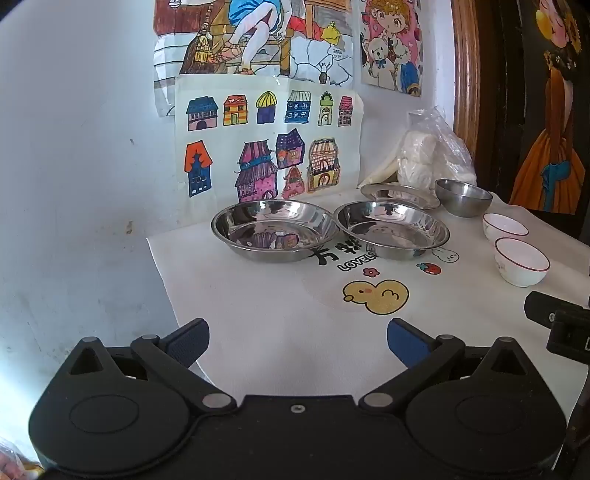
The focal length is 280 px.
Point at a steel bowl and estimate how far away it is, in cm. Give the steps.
Location: (263, 230)
Edges: (212, 230), (338, 230)
Size in the image = 338 − 212 = 126 px
Physical size ≈ 15.4 cm
Distance = focal length × physical size ÷ size in the image = 280 × 15.4 ÷ 126 = 34.2 cm
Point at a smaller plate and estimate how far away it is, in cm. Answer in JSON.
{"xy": [408, 195], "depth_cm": 54.2}
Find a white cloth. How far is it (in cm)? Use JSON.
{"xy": [285, 332], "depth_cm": 23.0}
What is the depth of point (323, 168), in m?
0.52
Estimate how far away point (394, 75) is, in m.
0.53
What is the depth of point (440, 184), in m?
0.51
